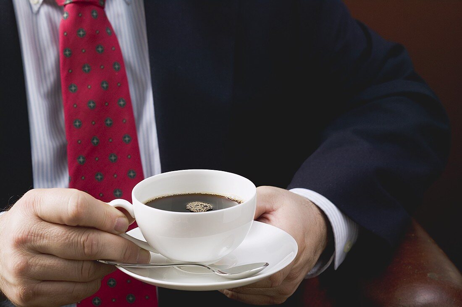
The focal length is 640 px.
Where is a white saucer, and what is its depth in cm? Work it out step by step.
Position in the image: (243, 253)
Edges: (121, 270), (297, 247)
Span in the image = √((297 - 121)² + (270 - 247)²) = 177 px
True span ≈ 14.2 cm
Distance = focal length · true span / span in the image = 640 · 14.2 / 177 = 51.3 cm
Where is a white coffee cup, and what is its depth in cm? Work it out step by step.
Position in the image: (193, 226)
Edges: (110, 204), (254, 214)
Span in the image = √((254 - 110)² + (214 - 204)²) = 144 px
True span ≈ 11.4 cm
Distance = focal length · true span / span in the image = 640 · 11.4 / 144 = 50.7 cm
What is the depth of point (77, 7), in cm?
67.5
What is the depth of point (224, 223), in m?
0.488
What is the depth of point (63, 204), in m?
0.486
